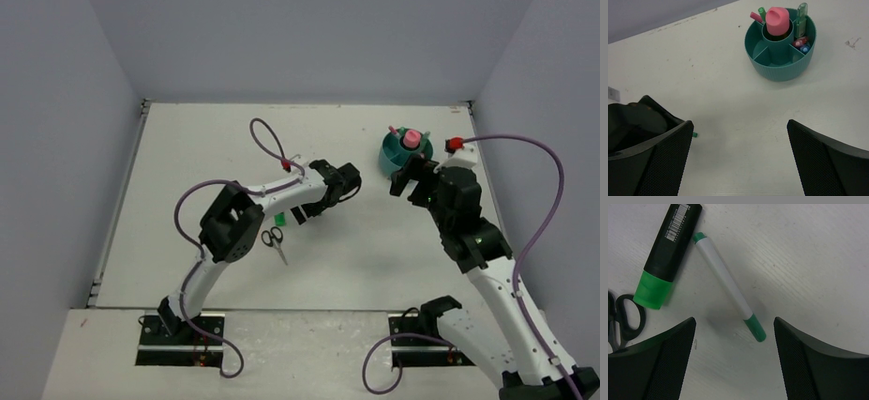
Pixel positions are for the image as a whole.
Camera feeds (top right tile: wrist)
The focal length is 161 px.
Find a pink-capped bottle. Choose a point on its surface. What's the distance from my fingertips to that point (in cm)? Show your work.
Where the fingertips would meet: at (740, 119), depth ≈ 14.9 cm
Pink-capped bottle: at (777, 20), depth ≈ 27.9 cm
Forward = object depth - fingertip depth = 27.9 - 14.9 = 13.0 cm
Right of the fingertips ≈ 6.4 cm
Down from the fingertips ≈ -15.7 cm
Distance = √(forward² + right² + down²) = √(13.0² + 6.4² + (-15.7)²) = 21.4 cm
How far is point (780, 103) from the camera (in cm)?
39.0
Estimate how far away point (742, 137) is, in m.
0.392
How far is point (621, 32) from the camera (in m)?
0.652
